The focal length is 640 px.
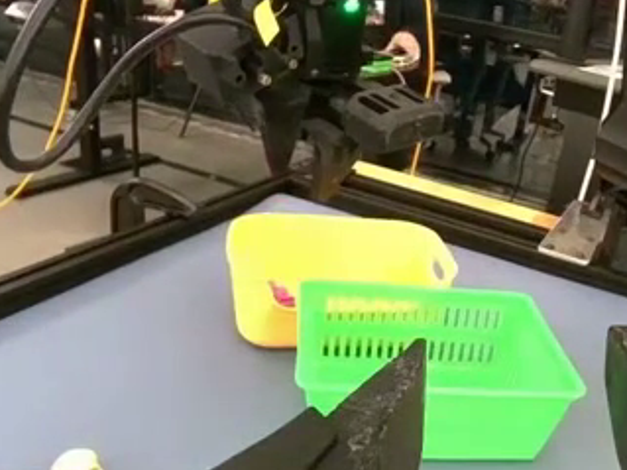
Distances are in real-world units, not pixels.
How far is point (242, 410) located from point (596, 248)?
0.377 m

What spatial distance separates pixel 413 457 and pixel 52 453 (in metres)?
0.303

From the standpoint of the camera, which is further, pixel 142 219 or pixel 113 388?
pixel 142 219

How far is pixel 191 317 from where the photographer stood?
46.6 centimetres

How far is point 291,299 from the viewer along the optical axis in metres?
0.425

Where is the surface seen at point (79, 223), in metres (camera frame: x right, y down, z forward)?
(-0.849, -0.043, 2.600)

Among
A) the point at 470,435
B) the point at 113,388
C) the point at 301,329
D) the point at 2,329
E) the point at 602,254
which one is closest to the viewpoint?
the point at 470,435

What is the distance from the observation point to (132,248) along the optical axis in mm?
537

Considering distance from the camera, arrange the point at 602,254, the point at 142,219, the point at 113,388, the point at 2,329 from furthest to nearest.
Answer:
the point at 142,219 → the point at 602,254 → the point at 2,329 → the point at 113,388

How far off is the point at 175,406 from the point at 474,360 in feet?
0.623

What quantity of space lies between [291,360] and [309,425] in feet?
1.188

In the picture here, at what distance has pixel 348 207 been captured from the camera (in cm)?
67.9

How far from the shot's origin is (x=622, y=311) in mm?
509

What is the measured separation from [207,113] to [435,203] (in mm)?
3364

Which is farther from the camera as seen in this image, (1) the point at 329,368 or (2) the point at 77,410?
(1) the point at 329,368

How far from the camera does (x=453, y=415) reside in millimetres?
320

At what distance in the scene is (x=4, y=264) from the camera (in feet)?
7.442

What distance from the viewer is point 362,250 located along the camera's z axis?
508 mm

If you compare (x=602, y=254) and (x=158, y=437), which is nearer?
(x=158, y=437)

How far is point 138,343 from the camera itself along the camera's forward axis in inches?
17.13

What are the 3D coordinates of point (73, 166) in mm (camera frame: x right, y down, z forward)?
(-1032, -304, 3091)

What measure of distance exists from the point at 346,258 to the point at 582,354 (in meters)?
0.197

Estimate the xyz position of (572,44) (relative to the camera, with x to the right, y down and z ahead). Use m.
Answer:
(0.415, -0.309, 0.967)
